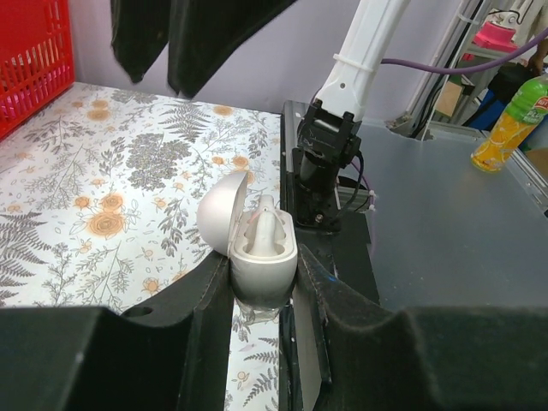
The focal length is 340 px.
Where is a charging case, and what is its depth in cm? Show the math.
Location: (255, 237)
Edge pixels: (219, 181), (288, 297)
Apparent size = sqrt((288 - 219)**2 + (297 - 181)**2) = 135 px
Actual size ~ 4.7 cm
Distance from the camera = focal length * actual size / apparent size = 340 * 4.7 / 135 = 11.8 cm
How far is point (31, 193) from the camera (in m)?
0.461
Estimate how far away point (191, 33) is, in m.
0.111
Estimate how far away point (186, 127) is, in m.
0.640
